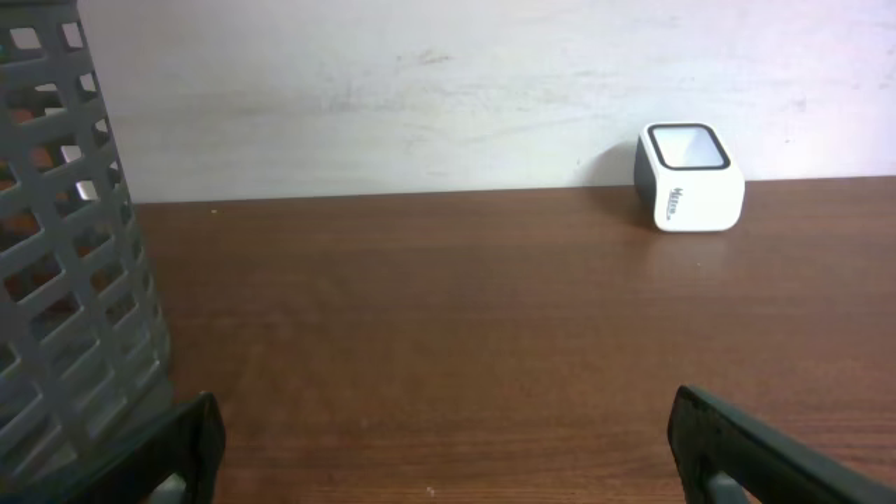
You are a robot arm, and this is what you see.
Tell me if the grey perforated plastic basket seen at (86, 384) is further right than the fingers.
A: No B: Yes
A: No
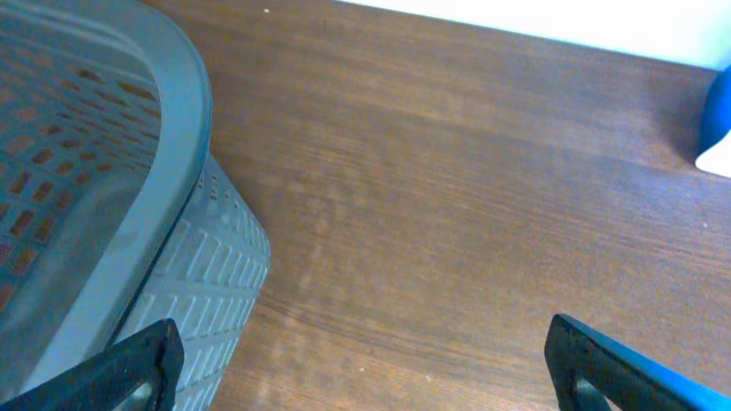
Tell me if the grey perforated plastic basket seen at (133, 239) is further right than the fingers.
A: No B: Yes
A: No
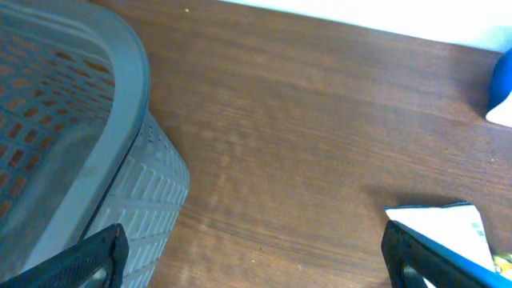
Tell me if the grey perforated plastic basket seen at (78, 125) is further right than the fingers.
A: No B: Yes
A: No
